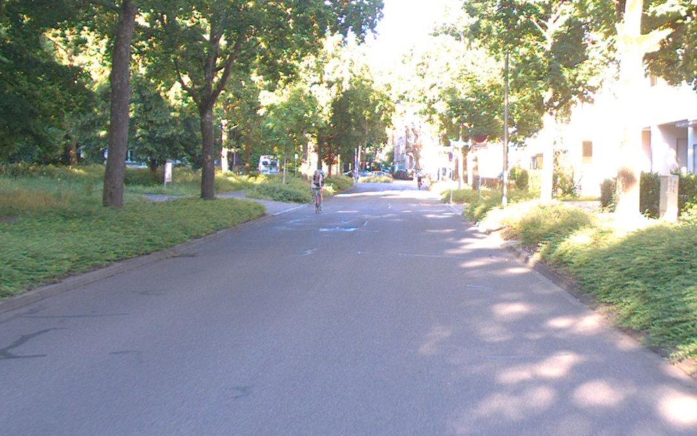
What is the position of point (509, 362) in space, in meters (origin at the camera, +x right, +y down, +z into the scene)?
(1.31, 1.12, 8.48)

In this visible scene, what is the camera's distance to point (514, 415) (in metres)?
6.64

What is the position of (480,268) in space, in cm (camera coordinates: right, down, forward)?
(214, 78, 1687)

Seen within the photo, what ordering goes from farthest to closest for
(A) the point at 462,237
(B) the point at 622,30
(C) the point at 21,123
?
1. (C) the point at 21,123
2. (A) the point at 462,237
3. (B) the point at 622,30

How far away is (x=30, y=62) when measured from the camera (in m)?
31.5

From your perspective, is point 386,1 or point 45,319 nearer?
point 45,319

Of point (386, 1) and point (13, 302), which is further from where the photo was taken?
point (386, 1)

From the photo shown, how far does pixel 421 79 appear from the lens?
5373 cm

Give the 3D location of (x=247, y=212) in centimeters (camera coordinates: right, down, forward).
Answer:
(-308, -17, 3258)

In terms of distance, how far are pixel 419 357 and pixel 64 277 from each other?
7576 millimetres

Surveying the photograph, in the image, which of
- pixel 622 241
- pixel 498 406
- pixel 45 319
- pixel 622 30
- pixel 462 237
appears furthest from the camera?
pixel 462 237

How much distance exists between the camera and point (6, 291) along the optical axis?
42.7ft

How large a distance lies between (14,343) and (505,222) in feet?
65.1

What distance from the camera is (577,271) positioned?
14.6m

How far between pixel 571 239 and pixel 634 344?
25.9ft

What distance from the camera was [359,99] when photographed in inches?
2943

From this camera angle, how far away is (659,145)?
4763cm

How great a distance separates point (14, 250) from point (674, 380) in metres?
9.05

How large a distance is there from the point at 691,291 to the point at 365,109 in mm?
65082

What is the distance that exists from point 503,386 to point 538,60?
22.6 meters

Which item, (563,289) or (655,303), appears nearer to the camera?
(655,303)

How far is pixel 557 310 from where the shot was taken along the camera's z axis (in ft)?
38.9

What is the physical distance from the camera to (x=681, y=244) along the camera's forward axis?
11.2 m
